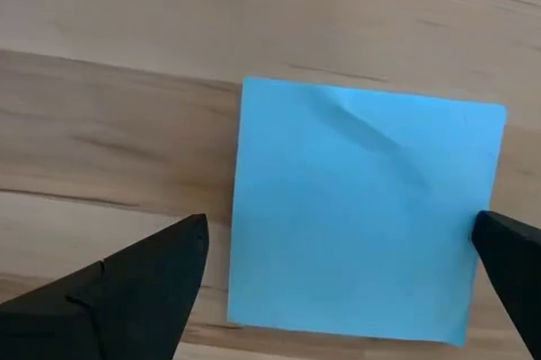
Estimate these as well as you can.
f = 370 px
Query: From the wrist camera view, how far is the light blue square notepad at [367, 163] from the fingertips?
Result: 0.8 inches
